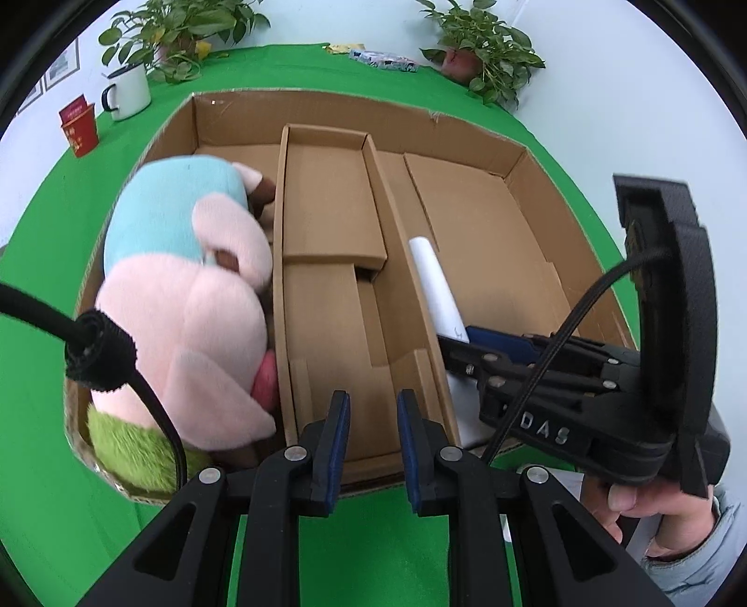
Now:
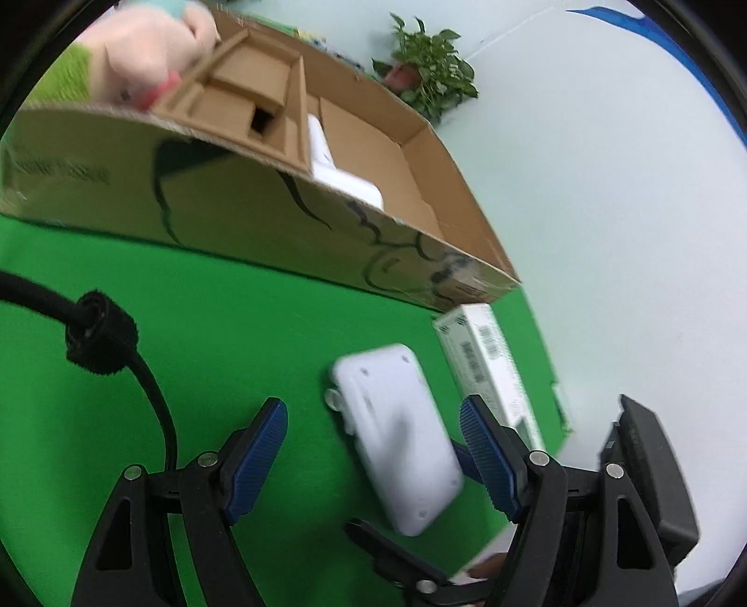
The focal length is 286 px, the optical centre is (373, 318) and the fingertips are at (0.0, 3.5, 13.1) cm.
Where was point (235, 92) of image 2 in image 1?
[323, 261]
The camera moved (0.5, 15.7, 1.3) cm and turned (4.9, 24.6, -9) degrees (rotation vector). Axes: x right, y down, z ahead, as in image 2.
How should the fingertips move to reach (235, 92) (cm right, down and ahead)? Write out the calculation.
Same point in image 1: (323, 261)
Lens distortion: too large to triangulate
Depth by eye ≈ 16.3 cm
Right of the camera ≈ -11.7 cm
Down from the camera ≈ -19.2 cm
Offset = (right, down, depth) − fingertips = (-11.7, -19.2, 16.3) − (0.0, 3.5, 13.1) = (-11.7, -22.7, 3.2) cm
Between the fingers? no
